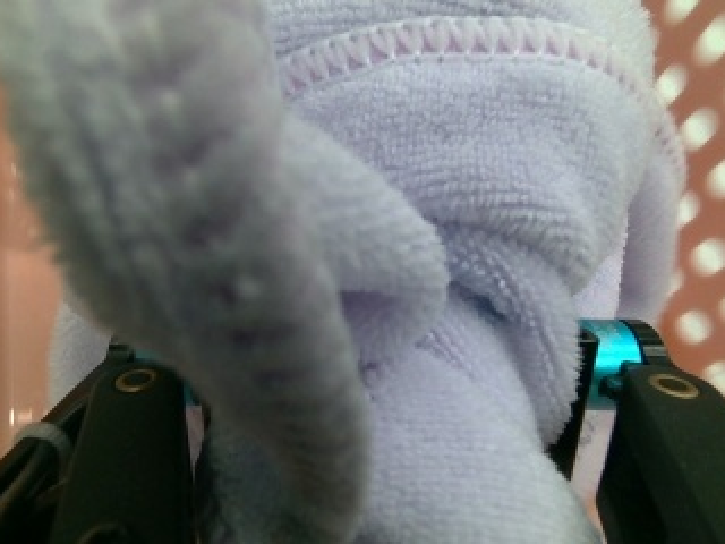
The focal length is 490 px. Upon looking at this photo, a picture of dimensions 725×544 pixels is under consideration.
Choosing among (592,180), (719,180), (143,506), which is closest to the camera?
(143,506)

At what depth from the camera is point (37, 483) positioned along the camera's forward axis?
0.059 meters

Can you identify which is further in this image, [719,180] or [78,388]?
[719,180]

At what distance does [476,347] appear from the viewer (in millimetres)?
69

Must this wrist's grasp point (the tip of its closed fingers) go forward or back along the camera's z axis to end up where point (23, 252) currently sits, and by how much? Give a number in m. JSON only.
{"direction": "forward", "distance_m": 0.038}

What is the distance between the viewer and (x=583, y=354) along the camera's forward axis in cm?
8.2

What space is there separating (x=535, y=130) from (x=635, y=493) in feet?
0.174

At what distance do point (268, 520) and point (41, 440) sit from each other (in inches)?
1.28

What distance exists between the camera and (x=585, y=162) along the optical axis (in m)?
0.071

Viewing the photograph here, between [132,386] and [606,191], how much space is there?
74mm

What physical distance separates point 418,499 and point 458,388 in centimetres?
1.5

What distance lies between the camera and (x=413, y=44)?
0.068m

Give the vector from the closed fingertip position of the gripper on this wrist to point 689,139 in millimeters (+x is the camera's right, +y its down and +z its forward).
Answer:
(89, -44, 28)

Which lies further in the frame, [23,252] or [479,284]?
[23,252]

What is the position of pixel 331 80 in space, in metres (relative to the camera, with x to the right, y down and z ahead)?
(-0.004, -0.027, 0.068)

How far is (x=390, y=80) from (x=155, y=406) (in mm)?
55

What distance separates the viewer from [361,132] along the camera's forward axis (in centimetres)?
6.7

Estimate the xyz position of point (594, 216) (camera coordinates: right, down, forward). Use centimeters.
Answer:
(3.3, -0.8, 7.3)

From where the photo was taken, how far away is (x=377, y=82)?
0.068m

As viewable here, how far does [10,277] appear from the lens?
5.87 inches

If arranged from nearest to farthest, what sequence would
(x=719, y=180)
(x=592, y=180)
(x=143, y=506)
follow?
(x=143, y=506)
(x=592, y=180)
(x=719, y=180)

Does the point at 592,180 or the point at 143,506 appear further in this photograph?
the point at 592,180

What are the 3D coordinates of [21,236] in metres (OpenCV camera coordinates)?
(-0.112, -0.012, 0.153)

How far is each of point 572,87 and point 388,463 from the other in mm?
55

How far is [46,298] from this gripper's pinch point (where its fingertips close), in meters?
0.107

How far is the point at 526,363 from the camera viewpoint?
2.86 inches

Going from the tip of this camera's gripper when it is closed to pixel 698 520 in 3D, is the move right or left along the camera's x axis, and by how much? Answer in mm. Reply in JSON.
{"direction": "right", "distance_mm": 34}
